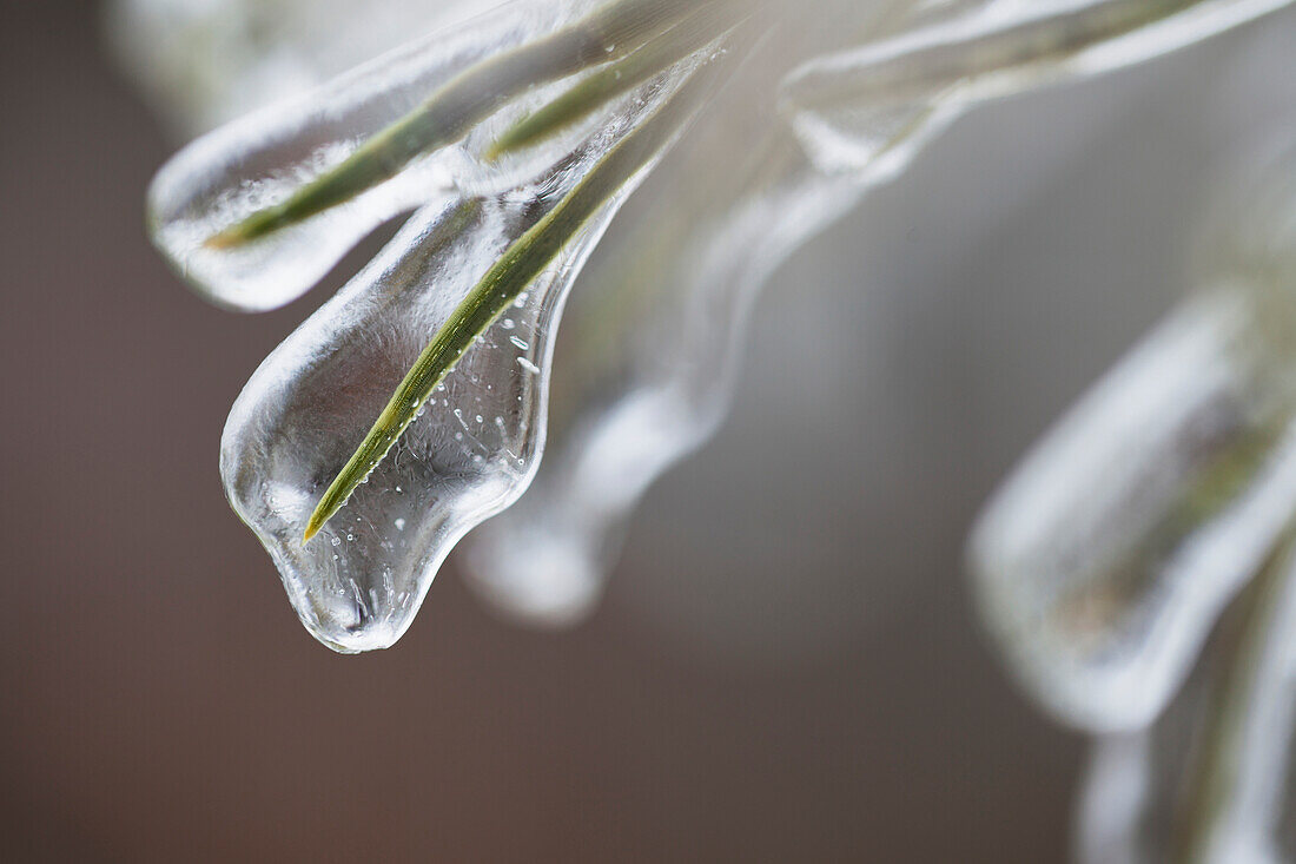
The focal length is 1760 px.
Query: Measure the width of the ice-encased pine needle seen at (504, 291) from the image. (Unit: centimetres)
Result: about 0.1 cm
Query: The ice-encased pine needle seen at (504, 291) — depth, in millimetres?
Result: about 55 mm
